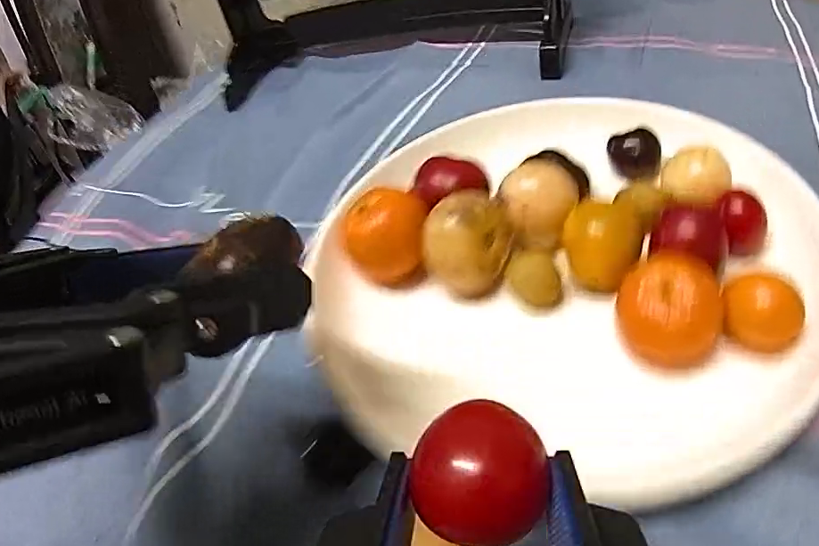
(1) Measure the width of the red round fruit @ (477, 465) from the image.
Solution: 0.030 m
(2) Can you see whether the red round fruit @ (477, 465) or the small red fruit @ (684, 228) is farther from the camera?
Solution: The small red fruit
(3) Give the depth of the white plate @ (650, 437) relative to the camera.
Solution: 0.205 m
